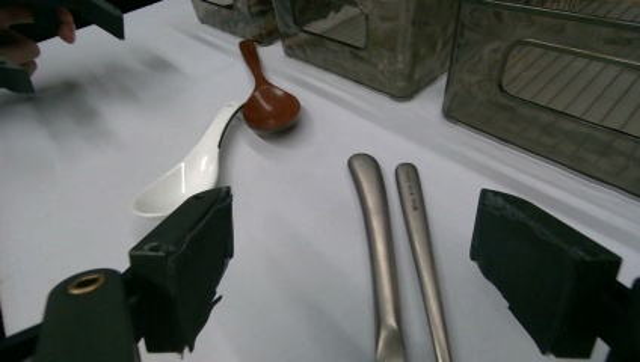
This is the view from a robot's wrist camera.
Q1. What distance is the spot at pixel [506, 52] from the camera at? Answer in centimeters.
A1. Around 16.6 cm.

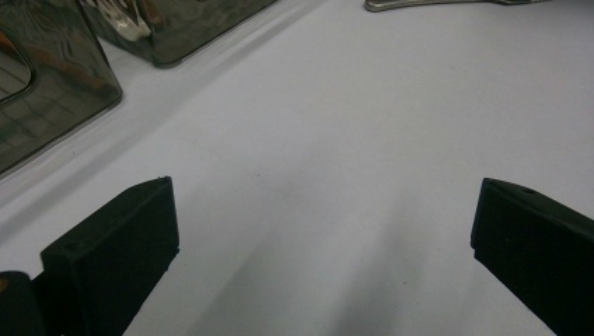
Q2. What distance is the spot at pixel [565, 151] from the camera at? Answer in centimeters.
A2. Around 17.3 cm.

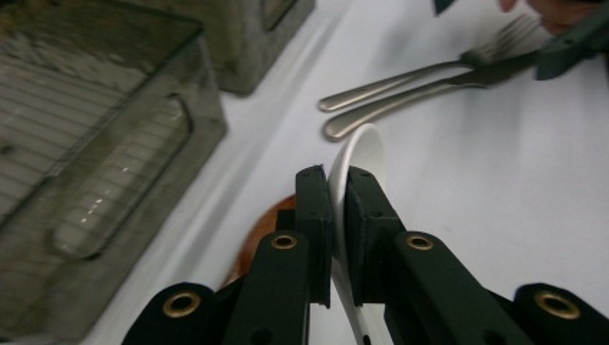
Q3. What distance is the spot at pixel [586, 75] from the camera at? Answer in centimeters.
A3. Around 24.8 cm.

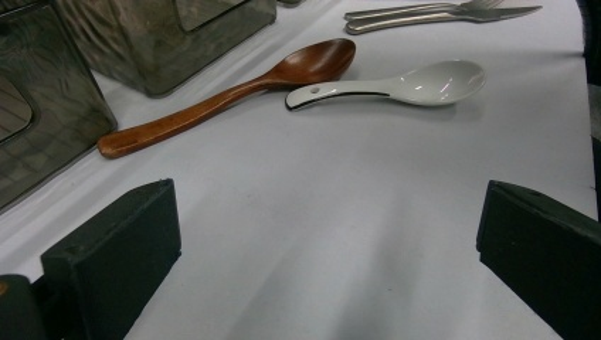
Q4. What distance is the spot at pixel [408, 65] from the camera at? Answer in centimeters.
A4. Around 24.8 cm.

